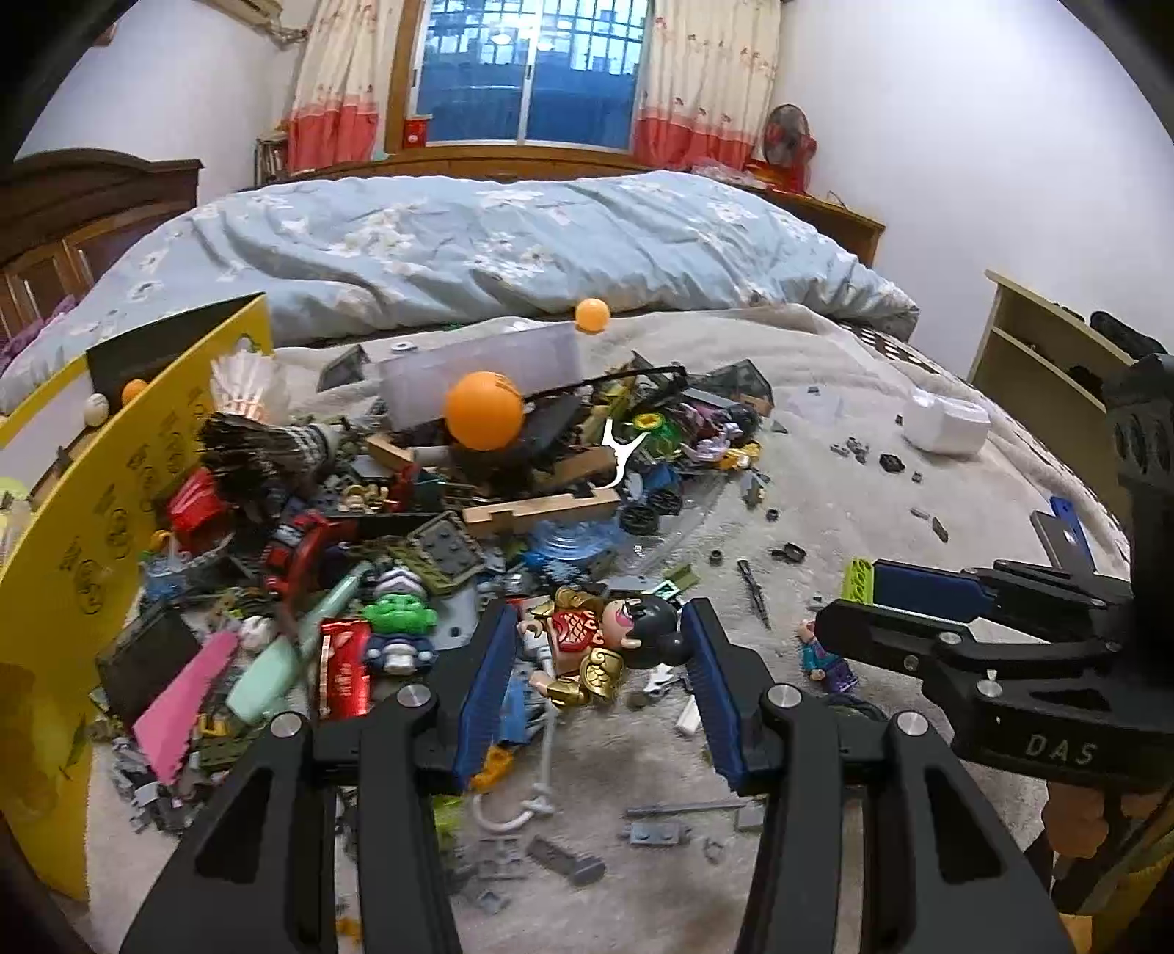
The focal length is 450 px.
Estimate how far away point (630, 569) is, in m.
0.212
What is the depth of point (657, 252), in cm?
57.6
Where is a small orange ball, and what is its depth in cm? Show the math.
Pixel: (483, 405)
Edge pixels: (444, 411), (523, 411)
Size in the image = 523 − 444 = 79 px
Real size ≈ 3.8 cm
Depth = focal length × real size / size in the image = 450 × 3.8 / 79 = 21.6 cm
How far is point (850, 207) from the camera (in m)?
1.674
